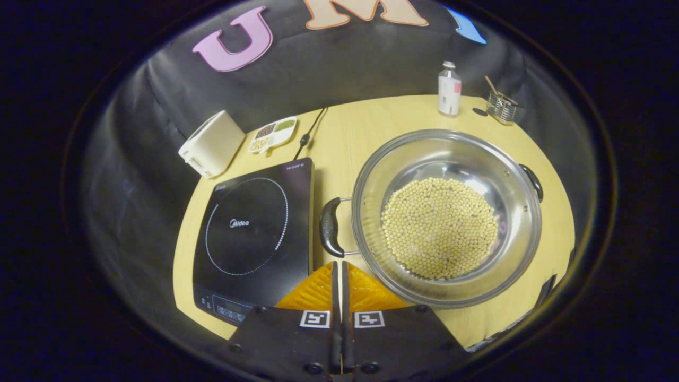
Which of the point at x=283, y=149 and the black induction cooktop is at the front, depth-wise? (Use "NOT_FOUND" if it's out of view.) black induction cooktop
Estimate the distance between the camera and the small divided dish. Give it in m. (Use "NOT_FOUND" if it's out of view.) 0.459
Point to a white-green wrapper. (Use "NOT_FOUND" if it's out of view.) NOT_FOUND
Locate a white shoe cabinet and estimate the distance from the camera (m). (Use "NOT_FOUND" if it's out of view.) NOT_FOUND
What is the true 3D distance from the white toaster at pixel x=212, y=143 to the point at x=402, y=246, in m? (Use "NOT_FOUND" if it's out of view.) 0.570
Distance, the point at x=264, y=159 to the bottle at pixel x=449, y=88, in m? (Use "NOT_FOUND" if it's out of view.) 0.537
